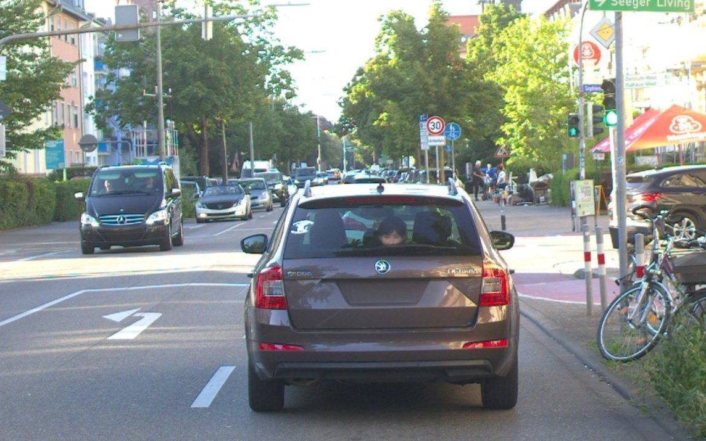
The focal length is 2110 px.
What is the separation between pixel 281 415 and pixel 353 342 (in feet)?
2.84

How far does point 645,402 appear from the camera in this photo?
557 inches

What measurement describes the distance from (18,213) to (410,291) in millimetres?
55471

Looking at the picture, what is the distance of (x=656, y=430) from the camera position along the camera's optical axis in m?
12.6

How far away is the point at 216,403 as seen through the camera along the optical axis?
46.5 feet

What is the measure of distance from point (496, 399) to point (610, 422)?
74cm

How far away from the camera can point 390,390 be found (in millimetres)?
12506

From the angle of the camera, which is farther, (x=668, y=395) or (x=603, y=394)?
(x=603, y=394)

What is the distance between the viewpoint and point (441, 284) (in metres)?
12.3

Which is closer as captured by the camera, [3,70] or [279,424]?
[279,424]

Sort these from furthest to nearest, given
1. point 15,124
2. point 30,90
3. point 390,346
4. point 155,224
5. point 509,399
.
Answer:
1. point 30,90
2. point 15,124
3. point 155,224
4. point 509,399
5. point 390,346

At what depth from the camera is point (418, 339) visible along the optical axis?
12.2 metres

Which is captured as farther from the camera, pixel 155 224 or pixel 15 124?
pixel 15 124

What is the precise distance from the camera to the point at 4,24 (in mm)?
62872

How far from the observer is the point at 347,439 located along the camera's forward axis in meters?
12.2

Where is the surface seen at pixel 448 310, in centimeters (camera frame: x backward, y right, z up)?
(-1236, 56, -52)

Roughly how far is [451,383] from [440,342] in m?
0.35

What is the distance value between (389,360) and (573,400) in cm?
244

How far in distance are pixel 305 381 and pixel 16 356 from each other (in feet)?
21.8

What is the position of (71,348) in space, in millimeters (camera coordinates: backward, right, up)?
(-19154, -2539, -1151)

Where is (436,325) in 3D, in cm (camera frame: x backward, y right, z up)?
(-1233, 48, -61)

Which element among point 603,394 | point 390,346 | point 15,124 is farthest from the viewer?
point 15,124

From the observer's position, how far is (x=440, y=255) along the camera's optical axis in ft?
40.6
